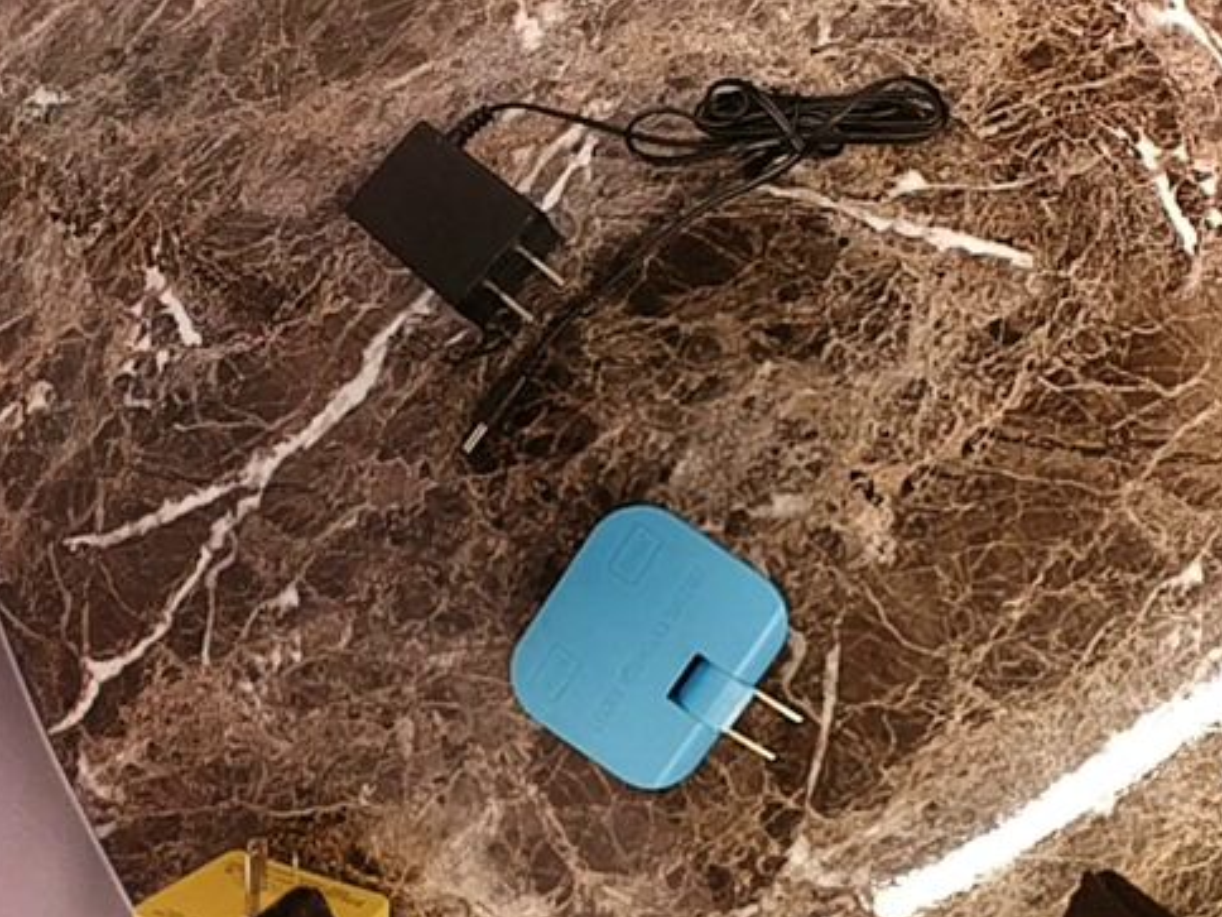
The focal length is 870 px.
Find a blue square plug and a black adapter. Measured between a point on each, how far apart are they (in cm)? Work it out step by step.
Blue square plug: at (650, 645), depth ~ 21.8 cm
Black adapter: at (445, 215), depth ~ 21.8 cm
Difference in the image plane ~ 12.5 cm
Depth difference = 21.8 - 21.8 = 0.0 cm
Straight-line distance = sqrt(difference in the image plane**2 + depth difference**2) = sqrt(12.5**2 + 0.0**2) = 12.5 cm
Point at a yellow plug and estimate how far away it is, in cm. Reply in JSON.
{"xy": [185, 915], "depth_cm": 19.1}
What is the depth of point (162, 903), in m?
0.19
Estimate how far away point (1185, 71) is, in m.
0.23
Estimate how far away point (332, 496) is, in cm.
24.4
